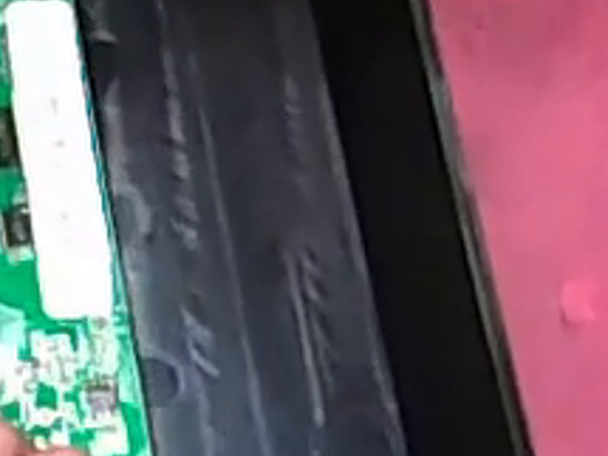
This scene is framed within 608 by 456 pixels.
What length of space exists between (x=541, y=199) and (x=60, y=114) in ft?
0.250

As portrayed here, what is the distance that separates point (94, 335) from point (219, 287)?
22 millimetres

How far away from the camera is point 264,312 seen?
24.3 cm

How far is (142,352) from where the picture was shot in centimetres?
23.8

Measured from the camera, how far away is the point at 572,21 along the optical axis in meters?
0.267

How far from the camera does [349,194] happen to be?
251 millimetres

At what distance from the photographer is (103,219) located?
23.7cm

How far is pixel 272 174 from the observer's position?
0.250 metres

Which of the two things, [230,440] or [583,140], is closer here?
[230,440]

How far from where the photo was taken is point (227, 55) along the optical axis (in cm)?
25.4

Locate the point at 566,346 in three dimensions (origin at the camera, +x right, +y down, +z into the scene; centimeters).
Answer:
(4.0, 1.8, 24.8)

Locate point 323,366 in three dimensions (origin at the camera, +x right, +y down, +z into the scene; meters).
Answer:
(0.003, 0.021, 0.242)

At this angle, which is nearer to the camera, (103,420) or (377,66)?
(103,420)

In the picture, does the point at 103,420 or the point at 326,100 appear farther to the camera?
the point at 326,100

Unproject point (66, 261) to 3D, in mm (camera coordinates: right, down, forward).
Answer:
(-35, 5, 234)

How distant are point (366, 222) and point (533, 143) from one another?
0.031 meters

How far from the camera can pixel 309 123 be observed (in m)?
0.253

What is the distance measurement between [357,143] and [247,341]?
0.037m

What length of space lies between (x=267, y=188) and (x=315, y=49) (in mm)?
24

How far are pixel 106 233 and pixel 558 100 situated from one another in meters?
0.077

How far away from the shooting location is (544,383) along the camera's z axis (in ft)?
0.808
